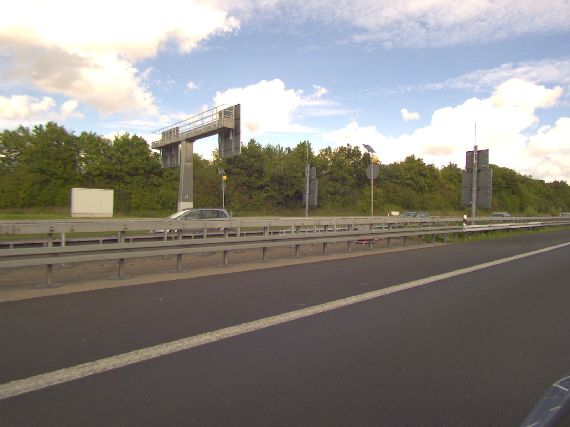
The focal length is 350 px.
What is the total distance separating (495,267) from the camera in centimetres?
941

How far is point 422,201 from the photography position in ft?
231

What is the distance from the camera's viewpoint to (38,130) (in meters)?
44.1

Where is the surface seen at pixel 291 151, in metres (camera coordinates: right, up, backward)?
(1.24, 10.56, -62.41)

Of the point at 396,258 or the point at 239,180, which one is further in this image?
the point at 239,180

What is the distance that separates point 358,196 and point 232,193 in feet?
76.3

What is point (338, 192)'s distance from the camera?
60230 millimetres

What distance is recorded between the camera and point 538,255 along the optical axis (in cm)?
1231

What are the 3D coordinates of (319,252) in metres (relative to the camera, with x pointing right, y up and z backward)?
(1.20, -1.31, -12.35)

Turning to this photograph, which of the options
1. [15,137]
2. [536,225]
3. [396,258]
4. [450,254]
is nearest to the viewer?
[396,258]

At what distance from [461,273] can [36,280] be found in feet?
30.8

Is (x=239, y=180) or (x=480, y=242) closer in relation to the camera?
(x=480, y=242)

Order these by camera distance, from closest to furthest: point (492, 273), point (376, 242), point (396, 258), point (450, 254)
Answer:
point (492, 273) < point (396, 258) < point (450, 254) < point (376, 242)

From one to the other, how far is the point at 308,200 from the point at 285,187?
59.4 ft

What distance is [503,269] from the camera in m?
9.20

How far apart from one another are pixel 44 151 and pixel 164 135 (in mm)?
23378

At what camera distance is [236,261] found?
33.5 ft

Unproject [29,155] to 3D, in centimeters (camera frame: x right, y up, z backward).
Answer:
(-3085, 674, -4218)

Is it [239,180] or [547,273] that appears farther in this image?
[239,180]

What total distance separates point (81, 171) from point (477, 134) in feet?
167

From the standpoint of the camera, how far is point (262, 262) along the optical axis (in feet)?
32.7

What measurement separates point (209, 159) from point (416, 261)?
54.3 meters

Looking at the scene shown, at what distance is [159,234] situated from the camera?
10845 mm
